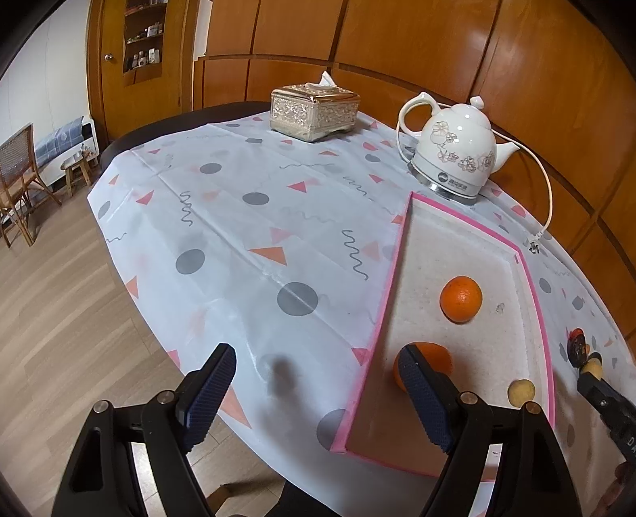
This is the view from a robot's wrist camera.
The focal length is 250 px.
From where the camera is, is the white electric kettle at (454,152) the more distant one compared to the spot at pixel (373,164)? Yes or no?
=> no
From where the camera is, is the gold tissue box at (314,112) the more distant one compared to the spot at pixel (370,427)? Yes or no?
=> yes
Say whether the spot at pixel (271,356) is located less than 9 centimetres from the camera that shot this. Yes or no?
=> no
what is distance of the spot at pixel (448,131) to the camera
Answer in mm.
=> around 323 millimetres
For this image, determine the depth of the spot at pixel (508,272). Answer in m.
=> around 0.266 metres
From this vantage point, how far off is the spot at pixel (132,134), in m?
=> around 0.399 metres
